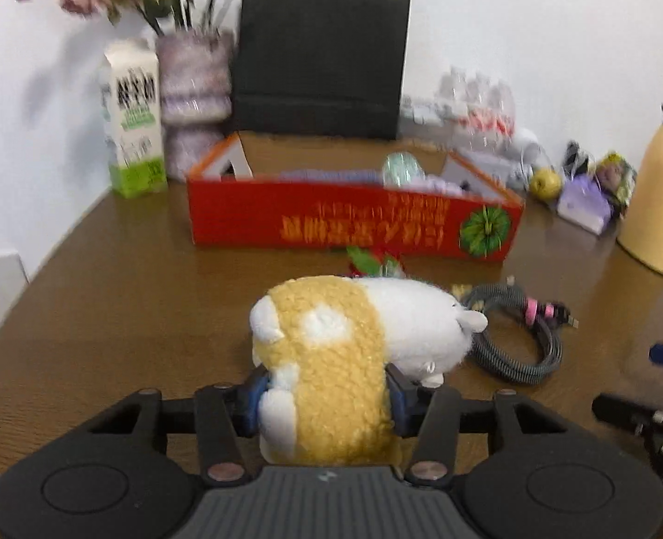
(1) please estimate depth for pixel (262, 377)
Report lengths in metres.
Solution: 0.123 metres
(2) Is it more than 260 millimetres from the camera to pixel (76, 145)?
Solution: Yes
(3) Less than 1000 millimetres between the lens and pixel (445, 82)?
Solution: Yes
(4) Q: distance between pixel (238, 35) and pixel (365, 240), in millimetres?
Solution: 368 millimetres
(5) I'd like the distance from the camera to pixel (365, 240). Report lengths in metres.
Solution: 0.326 metres
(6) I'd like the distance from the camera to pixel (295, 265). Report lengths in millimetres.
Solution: 307 millimetres
